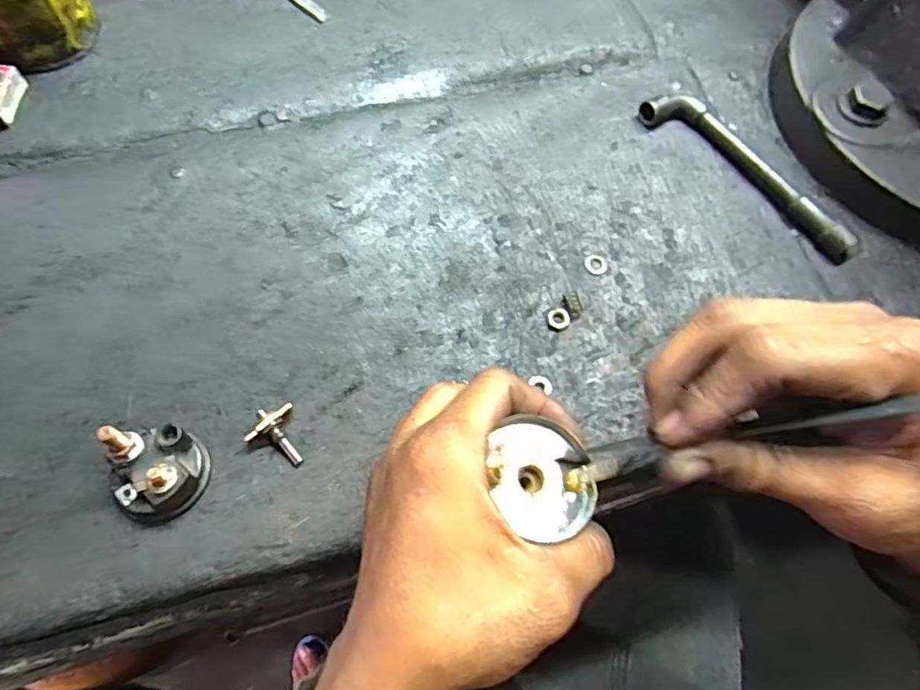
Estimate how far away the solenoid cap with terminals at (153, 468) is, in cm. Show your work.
Endpoints: (110, 474), (211, 474)
Physical size ~ 5.0 cm
Size in the image = 211 - 110 = 101 px
Focal length ~ 570 px
Distance from the camera = focal length * physical size / size in the image = 570 * 5.0 / 101 = 28.2 cm
